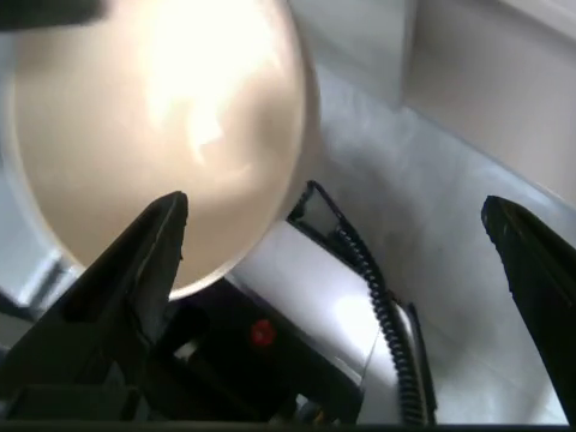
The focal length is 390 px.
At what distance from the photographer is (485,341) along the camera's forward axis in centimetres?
60.9

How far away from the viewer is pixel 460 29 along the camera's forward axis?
52.7cm

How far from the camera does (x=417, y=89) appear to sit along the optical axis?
54.8 cm

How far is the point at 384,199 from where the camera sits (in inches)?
26.07

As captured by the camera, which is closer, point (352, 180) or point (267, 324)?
point (267, 324)

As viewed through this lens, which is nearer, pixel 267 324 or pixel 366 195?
pixel 267 324

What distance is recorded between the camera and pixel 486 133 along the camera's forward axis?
51.9 cm

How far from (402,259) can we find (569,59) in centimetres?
36.7

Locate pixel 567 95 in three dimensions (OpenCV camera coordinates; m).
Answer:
(0.364, -0.158, 0.490)

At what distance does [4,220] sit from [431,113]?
73.2 cm

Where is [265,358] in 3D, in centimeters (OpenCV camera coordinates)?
(-2.8, 18.1, 50.0)

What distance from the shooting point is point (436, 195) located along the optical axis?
641 mm

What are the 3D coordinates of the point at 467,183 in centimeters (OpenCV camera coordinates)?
(29.6, -5.4, 63.1)

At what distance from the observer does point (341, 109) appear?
69.1cm

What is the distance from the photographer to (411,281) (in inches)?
25.39

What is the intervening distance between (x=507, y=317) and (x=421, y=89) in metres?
0.38

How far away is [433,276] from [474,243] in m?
0.09

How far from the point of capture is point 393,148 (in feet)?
2.17

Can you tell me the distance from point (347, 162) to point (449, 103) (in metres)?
0.20

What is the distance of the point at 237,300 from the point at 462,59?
1.472ft
